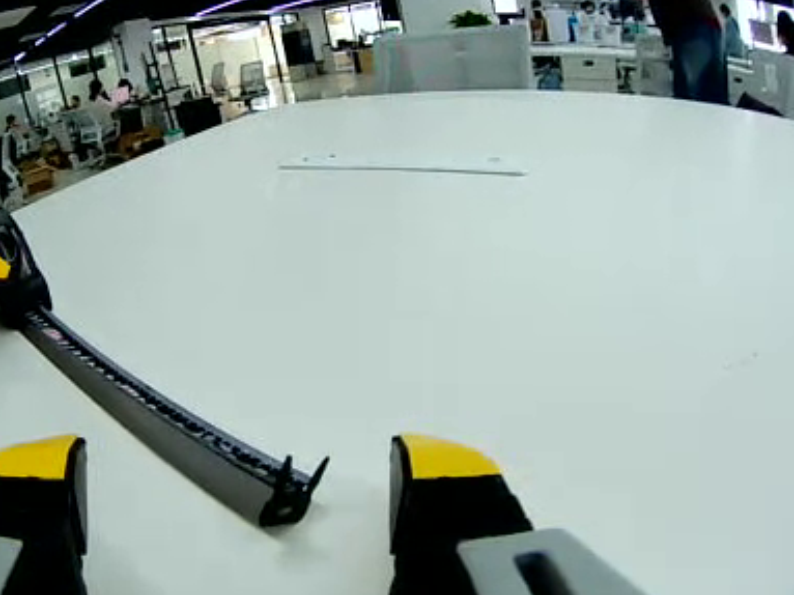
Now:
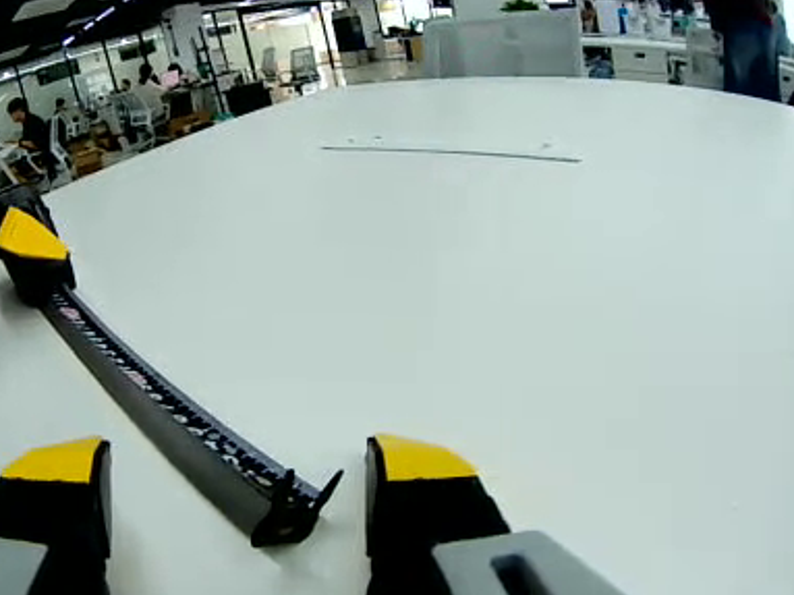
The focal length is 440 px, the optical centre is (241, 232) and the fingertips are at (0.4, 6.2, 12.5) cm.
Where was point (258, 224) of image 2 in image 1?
[224, 243]
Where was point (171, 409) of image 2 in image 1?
[165, 417]
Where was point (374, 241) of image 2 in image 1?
[336, 256]
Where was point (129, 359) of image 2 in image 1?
[118, 375]
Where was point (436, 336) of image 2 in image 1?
[402, 343]
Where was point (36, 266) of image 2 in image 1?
[9, 287]
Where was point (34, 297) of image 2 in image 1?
[12, 318]
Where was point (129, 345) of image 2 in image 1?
[116, 362]
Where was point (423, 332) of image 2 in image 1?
[391, 339]
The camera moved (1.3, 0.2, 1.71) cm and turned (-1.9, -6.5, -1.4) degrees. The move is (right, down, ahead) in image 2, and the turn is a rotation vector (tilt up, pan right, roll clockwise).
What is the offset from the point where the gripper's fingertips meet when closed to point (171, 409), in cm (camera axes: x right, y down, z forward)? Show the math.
Match in image 1: (165, 417)
Lens distortion: small
Corrected for the turn = (165, 417) rotated by (1.9, 6.5, 1.4) degrees = (212, 396)
Shift in x = 212 - 171 = 41 px
Pixels from centre = 212 - 241 = -29 px
Depth = (focal length * move right - pixels from centre * move ahead) / shift = (440 * 1.3 - (-29) * 1.71) / 41 = (572 - (-49.59)) / 41 = 621.59 / 41 = 15.2 cm
Right of the camera: about -2.6 cm
Down from the camera: about 6.5 cm
Offset = (right, down, depth) - fingertips = (-2.6, 6.5, 15.2) - (0.4, 6.2, 12.5) = (-3.0, 0.3, 2.7) cm
Would the fingertips close on that exact spot? no
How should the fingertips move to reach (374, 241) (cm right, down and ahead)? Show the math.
Match in image 1: (336, 256)
Lens distortion: too large to triangulate
Depth by eye: about 26.5 cm
Right of the camera: about 8.2 cm
Down from the camera: about 0.6 cm
Offset = (right, down, depth) - fingertips = (8.2, 0.6, 26.5) - (0.4, 6.2, 12.5) = (7.8, -5.6, 14.0) cm
Would the fingertips close on that exact spot? no
